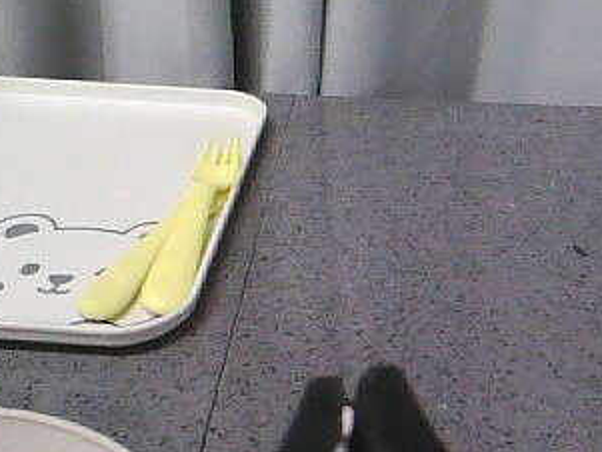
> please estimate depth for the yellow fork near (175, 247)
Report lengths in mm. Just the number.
487
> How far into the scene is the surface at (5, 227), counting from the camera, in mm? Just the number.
524
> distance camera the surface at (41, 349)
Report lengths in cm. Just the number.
44.1
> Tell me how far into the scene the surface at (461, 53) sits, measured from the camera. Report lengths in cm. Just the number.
68.9
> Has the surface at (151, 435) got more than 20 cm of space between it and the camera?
Yes.
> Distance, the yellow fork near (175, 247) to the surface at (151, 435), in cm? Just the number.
11.6
